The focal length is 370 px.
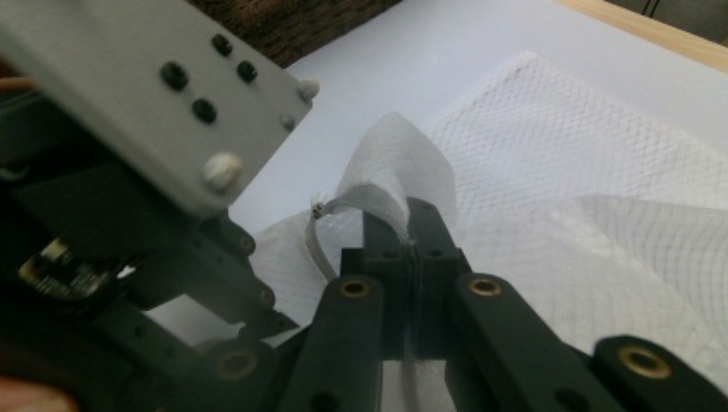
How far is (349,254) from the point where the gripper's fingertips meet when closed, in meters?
0.015

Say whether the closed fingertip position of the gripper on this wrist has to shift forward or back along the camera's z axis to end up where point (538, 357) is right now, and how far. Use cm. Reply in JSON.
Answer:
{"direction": "back", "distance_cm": 4.7}

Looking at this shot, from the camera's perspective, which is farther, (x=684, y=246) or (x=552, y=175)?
(x=552, y=175)

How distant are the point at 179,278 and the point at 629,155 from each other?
285 millimetres

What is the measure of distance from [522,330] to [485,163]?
20.9 centimetres

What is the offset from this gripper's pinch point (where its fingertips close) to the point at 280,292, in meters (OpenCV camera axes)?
(-0.060, 0.048, 0.120)

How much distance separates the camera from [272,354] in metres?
0.070

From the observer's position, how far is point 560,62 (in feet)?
1.013

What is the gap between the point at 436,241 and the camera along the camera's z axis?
10.6 centimetres

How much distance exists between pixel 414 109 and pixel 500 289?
0.778 feet

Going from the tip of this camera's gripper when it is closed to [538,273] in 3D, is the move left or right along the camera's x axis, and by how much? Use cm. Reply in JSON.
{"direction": "right", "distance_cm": 9.2}

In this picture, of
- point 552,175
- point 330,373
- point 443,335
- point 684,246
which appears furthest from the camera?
point 552,175

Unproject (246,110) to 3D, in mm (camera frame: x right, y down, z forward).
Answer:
(-20, -16, 62)

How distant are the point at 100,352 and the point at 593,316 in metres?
0.219

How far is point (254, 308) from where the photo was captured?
0.132 m

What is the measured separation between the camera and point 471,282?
9.0 cm

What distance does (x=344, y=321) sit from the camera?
0.250 ft

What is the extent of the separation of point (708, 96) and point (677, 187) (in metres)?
0.091

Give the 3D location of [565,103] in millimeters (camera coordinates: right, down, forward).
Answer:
(156, -78, 286)

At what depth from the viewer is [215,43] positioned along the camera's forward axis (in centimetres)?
6.2

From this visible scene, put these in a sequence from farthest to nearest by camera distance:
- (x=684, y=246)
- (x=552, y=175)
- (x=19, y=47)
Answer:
(x=552, y=175), (x=684, y=246), (x=19, y=47)

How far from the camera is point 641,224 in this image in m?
0.223

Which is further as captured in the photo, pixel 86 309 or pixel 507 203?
pixel 507 203

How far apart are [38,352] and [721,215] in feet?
1.022

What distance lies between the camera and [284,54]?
13.28 inches

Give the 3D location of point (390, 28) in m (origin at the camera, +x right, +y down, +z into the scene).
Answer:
(0.026, -0.171, 0.359)

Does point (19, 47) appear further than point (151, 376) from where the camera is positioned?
No
